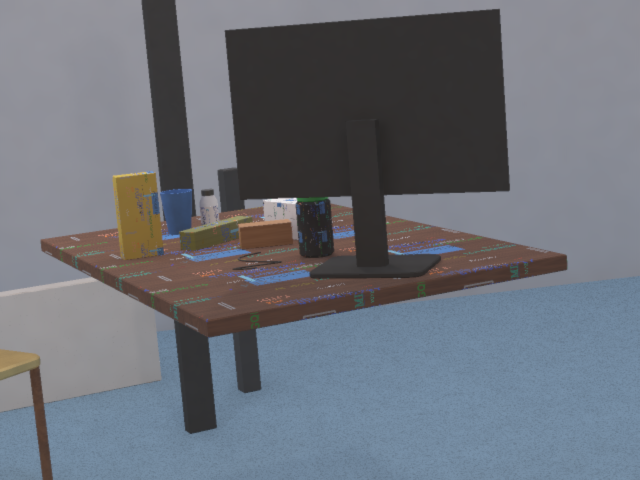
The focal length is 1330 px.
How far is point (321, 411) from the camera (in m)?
4.44
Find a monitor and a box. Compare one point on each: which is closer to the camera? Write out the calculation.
Monitor: pixel (370, 119), depth ≈ 242.7 cm
Box: pixel (138, 215), depth ≈ 279.1 cm
Compare the depths: 242.7 < 279.1
Closer to the camera: monitor
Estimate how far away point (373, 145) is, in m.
2.41
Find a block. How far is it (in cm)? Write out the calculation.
Position in the image: (265, 234)
Edge pixels: (239, 236), (291, 231)
Size in the image = √((291 − 239)² + (236 − 231)²) = 52 px
Actual size ≈ 11.2 cm
Distance = focal length × actual size / size in the image = 1330 × 11.2 / 52 = 286.5 cm
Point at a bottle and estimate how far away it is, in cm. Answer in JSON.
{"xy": [208, 207], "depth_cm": 308.7}
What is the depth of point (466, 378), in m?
4.68
